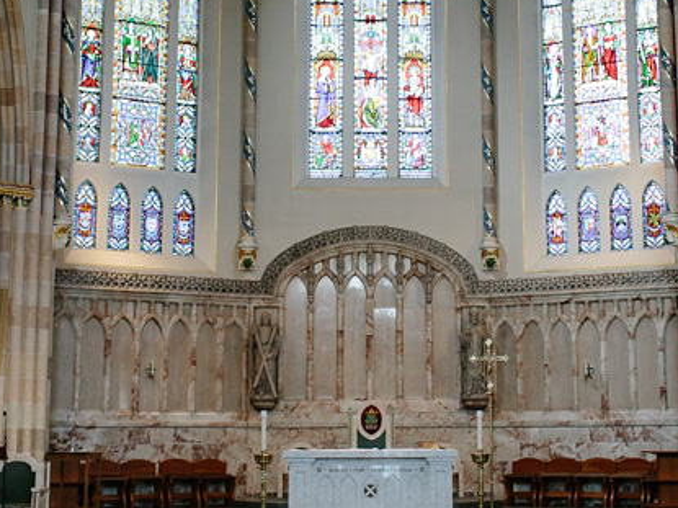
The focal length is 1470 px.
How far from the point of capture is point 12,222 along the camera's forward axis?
901 inches

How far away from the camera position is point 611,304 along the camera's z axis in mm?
26111

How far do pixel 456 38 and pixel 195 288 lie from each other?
710cm

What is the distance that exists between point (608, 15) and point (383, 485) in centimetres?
1367

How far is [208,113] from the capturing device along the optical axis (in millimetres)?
28087

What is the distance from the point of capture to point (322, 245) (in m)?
27.4

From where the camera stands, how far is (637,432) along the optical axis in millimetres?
25568

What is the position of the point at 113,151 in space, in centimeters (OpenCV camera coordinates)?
(-414, -190, 2709)

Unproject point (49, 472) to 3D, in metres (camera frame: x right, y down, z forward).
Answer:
(-4.09, 3.09, 21.19)

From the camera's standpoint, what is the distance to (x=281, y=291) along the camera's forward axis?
27.3 metres

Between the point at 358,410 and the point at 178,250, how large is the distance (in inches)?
178

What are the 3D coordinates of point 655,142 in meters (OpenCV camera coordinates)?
(5.78, -2.02, 26.51)

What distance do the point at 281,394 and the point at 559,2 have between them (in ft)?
30.2

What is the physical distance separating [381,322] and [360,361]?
82 cm

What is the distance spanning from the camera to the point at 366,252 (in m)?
27.4

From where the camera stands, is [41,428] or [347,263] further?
[347,263]

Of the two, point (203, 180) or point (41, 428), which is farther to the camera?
point (203, 180)

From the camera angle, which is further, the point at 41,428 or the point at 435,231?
the point at 435,231

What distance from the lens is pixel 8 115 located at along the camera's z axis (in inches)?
902

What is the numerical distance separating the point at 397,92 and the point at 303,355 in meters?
5.53

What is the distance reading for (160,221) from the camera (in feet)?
90.0
